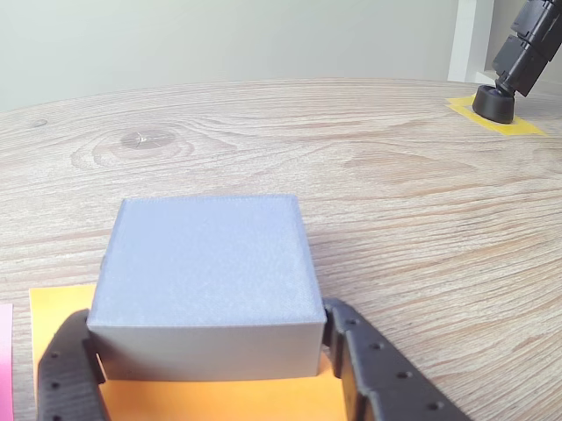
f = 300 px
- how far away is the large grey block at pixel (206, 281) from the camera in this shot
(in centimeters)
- Relative to the camera, the large grey block at pixel (206, 281) sits at a depth of 11.5 cm.
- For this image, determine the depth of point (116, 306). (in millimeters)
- Point (116, 306) sits 106 mm from the camera.
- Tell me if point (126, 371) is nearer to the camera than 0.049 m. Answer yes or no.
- No
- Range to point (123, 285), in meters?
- Point (123, 285) has a depth from the camera of 0.112 m.
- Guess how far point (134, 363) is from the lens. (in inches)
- The distance from the camera to point (134, 363) is 4.4 in.
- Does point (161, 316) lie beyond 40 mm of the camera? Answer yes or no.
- Yes
